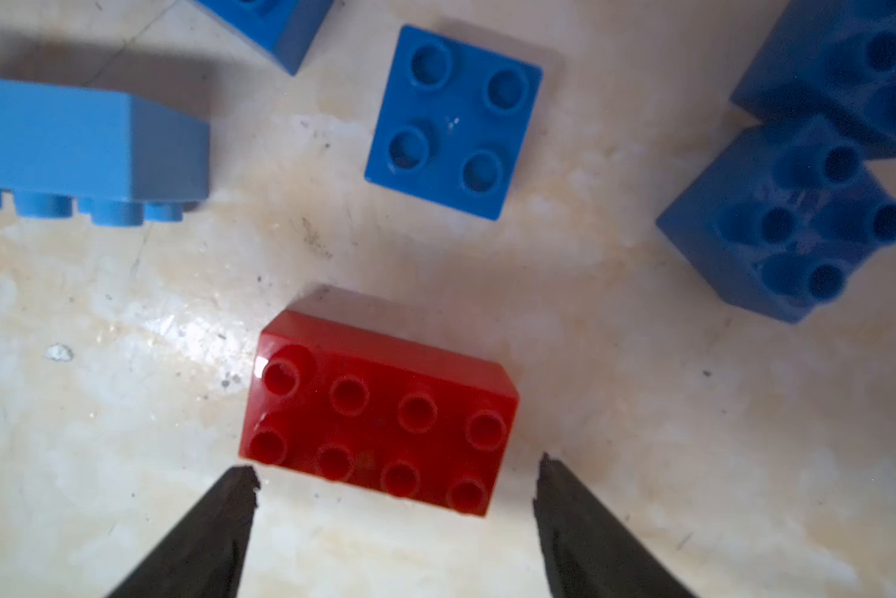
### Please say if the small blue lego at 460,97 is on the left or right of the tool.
My answer: right.

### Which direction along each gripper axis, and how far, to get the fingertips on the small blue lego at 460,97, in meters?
Shift 0.014 m right, 0.080 m up and 0.030 m forward.

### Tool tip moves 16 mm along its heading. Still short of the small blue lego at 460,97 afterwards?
yep

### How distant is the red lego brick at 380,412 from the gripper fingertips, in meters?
Close to 0.020 m.

